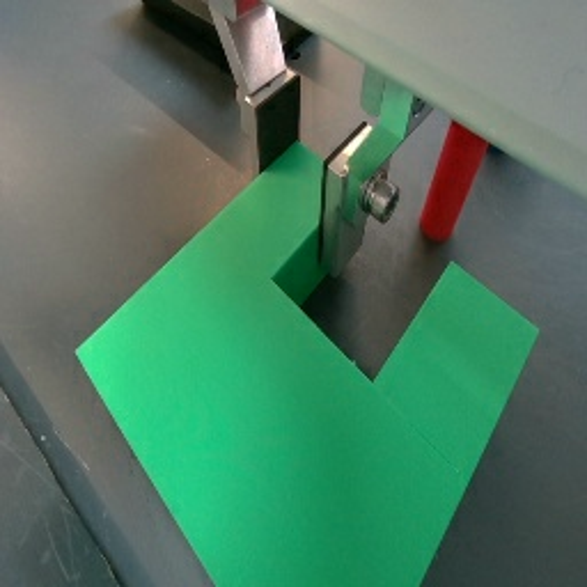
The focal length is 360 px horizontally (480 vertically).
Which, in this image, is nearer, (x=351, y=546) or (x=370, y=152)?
(x=351, y=546)

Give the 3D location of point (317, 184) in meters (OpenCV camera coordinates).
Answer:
(0.012, -0.033, 0.145)

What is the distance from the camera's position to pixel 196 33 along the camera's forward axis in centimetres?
24.1

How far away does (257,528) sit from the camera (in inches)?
3.59

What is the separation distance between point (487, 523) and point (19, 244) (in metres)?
0.209

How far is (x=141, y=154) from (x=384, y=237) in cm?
13.0

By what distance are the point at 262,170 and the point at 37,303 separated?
10.5cm

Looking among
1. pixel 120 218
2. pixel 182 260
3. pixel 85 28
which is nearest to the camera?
pixel 182 260

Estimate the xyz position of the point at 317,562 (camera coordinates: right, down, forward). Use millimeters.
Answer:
(7, 49, 87)

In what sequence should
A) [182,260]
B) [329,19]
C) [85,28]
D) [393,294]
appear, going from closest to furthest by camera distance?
[329,19], [182,260], [393,294], [85,28]

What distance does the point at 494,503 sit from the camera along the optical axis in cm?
11.5

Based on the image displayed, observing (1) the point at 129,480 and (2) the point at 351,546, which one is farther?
(1) the point at 129,480

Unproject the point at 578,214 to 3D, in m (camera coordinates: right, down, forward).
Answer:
(0.137, -0.028, 0.167)

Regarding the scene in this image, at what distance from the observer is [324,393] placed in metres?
0.106

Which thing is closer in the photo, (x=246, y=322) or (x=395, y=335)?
(x=246, y=322)

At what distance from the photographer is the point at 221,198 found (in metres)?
0.175

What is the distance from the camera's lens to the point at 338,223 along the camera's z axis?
129 millimetres

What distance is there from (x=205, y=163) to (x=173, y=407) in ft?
0.365

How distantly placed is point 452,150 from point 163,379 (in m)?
0.119

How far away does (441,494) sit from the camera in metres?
0.093

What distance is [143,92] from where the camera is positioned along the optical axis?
215 mm

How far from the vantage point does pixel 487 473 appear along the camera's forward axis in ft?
0.389
